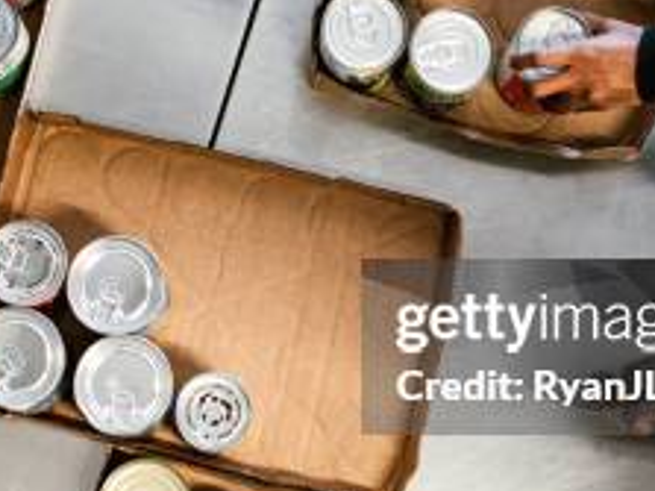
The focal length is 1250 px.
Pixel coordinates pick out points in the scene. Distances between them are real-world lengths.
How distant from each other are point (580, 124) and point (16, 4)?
680mm

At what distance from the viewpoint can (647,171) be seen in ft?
5.13

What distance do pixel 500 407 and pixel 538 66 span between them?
40cm

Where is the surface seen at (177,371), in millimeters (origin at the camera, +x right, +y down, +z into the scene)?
(-166, 139, 1392)

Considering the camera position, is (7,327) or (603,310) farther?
(603,310)

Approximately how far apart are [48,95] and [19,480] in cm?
44

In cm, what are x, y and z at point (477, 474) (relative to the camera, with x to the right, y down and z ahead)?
(17, 26, 149)

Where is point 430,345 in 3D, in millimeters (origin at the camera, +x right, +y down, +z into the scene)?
(112, 109, 1419)

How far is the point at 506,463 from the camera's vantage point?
1.50m

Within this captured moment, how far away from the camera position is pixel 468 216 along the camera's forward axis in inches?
59.5

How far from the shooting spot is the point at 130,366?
1.30 m

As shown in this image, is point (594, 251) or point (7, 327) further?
point (594, 251)

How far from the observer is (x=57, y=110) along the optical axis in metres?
1.44

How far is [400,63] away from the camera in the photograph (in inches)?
58.0

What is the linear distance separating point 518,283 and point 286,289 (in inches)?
11.2

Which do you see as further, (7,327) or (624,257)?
(624,257)

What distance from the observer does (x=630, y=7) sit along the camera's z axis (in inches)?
62.0

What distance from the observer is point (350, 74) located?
145 centimetres

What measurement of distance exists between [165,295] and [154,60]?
31cm

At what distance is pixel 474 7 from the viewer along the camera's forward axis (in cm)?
153

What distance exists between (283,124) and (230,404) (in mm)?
356
